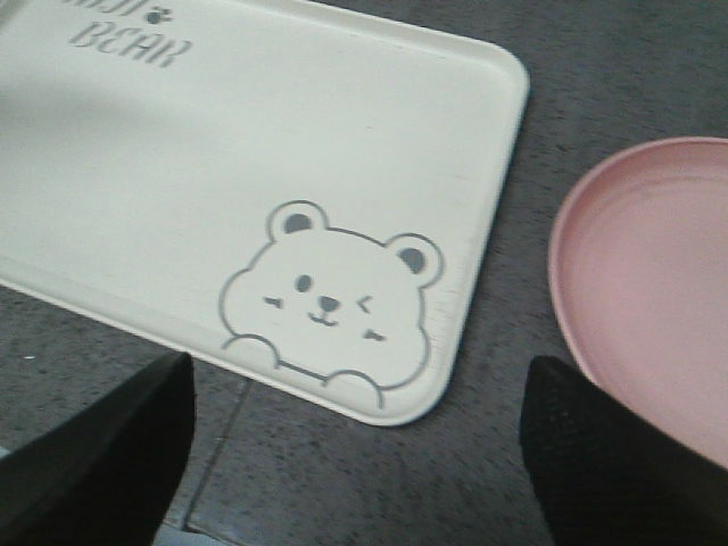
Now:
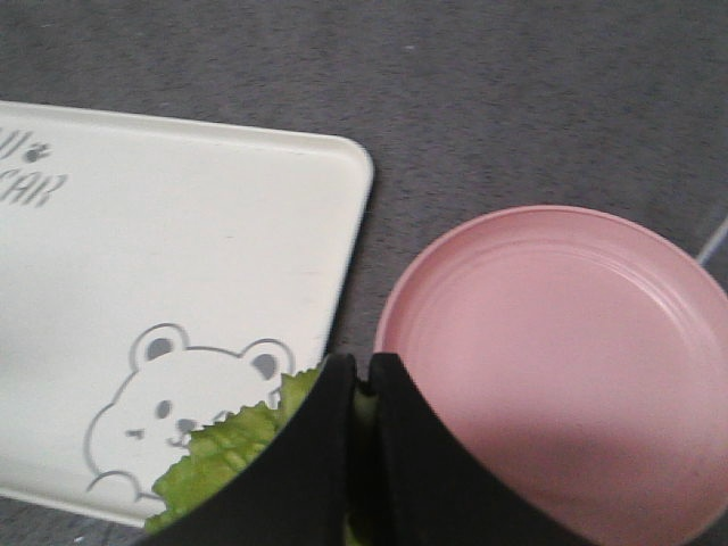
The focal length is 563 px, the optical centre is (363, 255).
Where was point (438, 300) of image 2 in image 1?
[602, 220]
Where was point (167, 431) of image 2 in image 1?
[308, 305]
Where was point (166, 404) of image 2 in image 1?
[306, 279]
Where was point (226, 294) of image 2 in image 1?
[370, 182]
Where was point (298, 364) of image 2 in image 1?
[449, 264]
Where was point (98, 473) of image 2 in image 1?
[234, 334]
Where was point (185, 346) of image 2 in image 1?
[326, 226]
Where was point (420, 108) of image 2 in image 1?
[574, 33]
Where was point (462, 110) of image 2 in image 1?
[619, 42]
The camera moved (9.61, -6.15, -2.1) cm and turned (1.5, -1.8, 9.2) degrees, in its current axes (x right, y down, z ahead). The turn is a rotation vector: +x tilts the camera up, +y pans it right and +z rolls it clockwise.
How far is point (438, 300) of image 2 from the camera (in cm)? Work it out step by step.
In image 1: (602, 220)
Lens distortion: small
Corrected for the turn = (602, 220) rotated by (-1.5, 1.8, -9.2) degrees = (615, 195)
Disparity in x = 615 − 438 = 177 px
Pixels from centre = 615 − 363 = 252 px
Depth = (focal length × move right − pixels from centre × move ahead) ÷ disparity = (563 × 9.61 − 252 × (-2.1)) ÷ 177 = (5410.43 − (-529.2)) ÷ 177 = 5939.63 ÷ 177 = 33.6 cm
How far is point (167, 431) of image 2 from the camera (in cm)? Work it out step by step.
In image 1: (308, 305)
Lens distortion: small
Corrected for the turn = (308, 305) rotated by (-1.5, 1.8, -9.2) degrees = (335, 326)
Disparity in x = 335 − 167 = 168 px
Pixels from centre = 335 − 363 = -28 px
Depth = (focal length × move right − pixels from centre × move ahead) ÷ disparity = (563 × 9.61 − (-28) × (-2.1)) ÷ 168 = (5410.43 − 58.8) ÷ 168 = 5351.63 ÷ 168 = 31.9 cm
